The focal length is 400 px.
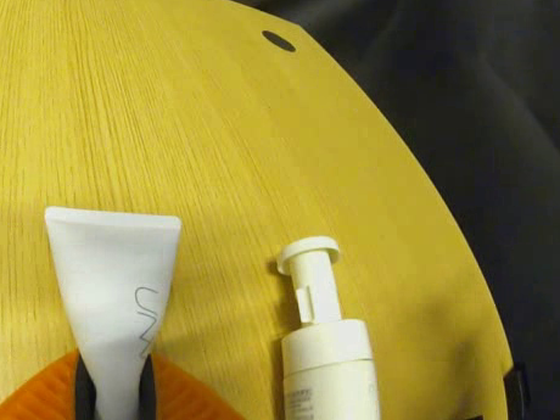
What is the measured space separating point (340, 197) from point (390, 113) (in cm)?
64.4

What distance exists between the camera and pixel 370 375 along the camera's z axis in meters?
0.170

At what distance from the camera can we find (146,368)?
0.116 metres

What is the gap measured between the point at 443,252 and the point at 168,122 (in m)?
0.318

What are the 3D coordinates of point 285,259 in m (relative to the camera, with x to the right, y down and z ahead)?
(0.004, 0.030, 0.207)

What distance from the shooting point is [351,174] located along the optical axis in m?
0.371

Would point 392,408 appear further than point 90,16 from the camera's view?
No

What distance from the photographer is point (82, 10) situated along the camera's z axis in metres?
0.312

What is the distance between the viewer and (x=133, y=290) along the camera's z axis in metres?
0.129

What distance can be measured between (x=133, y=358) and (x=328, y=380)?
3.57 inches

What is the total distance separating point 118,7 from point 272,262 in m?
0.350

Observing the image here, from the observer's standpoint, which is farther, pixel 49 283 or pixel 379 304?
pixel 379 304

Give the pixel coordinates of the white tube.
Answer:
(115,276)

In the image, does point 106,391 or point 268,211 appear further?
point 268,211

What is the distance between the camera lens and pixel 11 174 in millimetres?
165

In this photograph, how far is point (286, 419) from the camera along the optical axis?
0.163m

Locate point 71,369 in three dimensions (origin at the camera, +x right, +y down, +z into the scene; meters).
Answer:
(-0.065, 0.063, 0.107)

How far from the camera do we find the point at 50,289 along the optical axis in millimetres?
142
